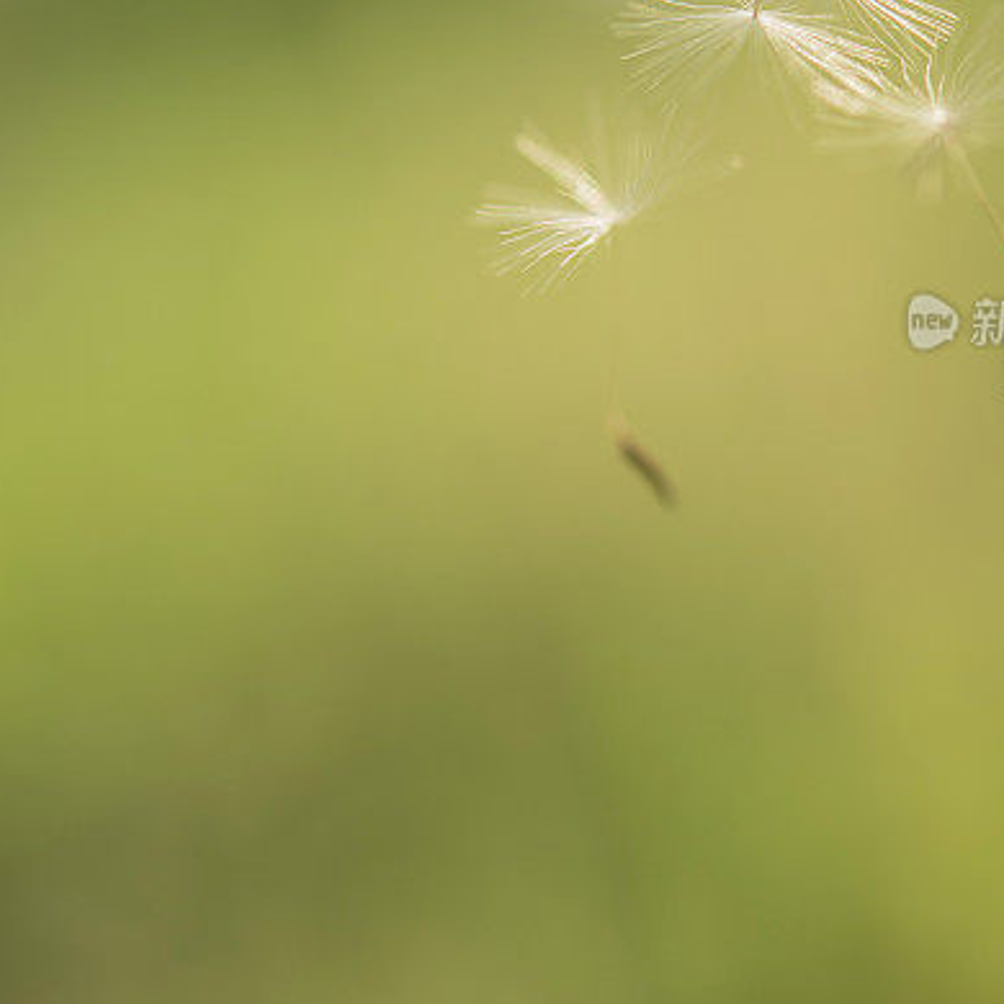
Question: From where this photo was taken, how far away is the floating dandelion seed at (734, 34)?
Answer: It's roughly 7.7 centimetres from the lens.

